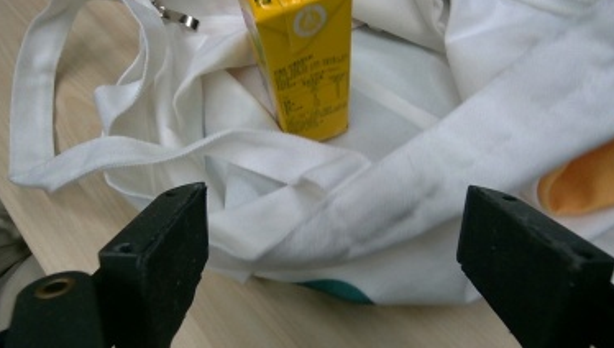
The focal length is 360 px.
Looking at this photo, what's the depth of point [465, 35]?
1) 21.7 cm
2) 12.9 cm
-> 1)
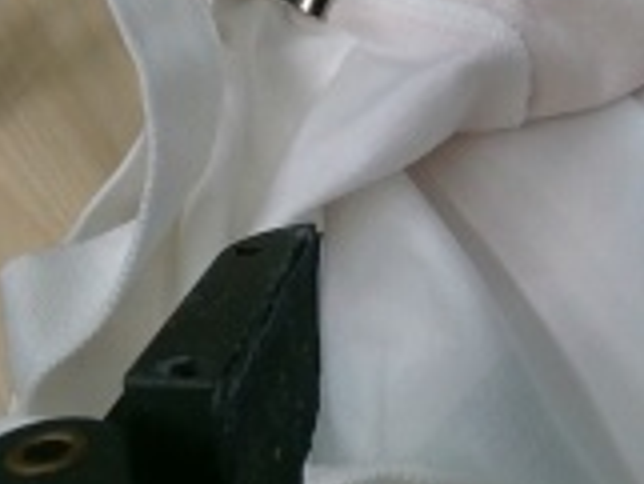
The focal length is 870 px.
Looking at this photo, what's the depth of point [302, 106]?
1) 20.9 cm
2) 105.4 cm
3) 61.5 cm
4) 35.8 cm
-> 1)
